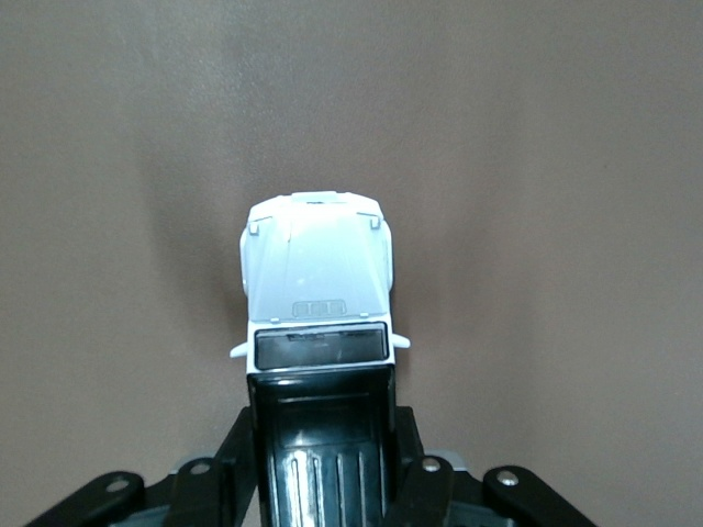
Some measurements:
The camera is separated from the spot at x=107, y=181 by 0.158 meters.
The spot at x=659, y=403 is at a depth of 0.193 meters.
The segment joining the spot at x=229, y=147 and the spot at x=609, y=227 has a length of 0.158 meters.
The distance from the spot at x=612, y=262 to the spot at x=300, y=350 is 0.139 meters.
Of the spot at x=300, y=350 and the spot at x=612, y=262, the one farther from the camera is the spot at x=612, y=262.
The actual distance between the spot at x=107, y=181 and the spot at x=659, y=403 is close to 0.253 meters.
